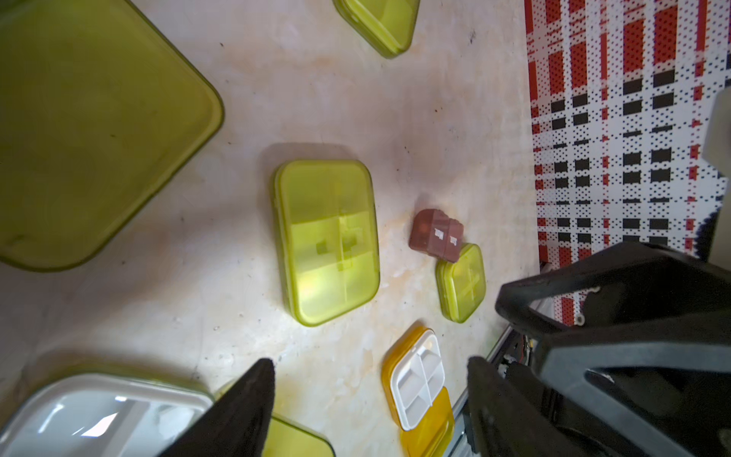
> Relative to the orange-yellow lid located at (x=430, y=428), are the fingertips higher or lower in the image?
In the image, the fingertips appear higher than the orange-yellow lid located at (x=430, y=428).
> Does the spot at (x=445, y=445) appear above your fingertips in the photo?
No.
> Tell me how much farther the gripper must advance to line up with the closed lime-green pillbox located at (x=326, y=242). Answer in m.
About 0.076 metres along the axis.
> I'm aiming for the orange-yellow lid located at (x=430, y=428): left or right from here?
Hmm, right.
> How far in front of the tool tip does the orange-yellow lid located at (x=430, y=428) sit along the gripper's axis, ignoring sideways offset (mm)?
Around 92 millimetres forward.
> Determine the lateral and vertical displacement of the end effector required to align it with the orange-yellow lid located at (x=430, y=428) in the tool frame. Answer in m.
It's 0.067 metres right and 0.220 metres down.
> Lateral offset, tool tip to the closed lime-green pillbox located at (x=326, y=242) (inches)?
1.0 inches left, approximately.
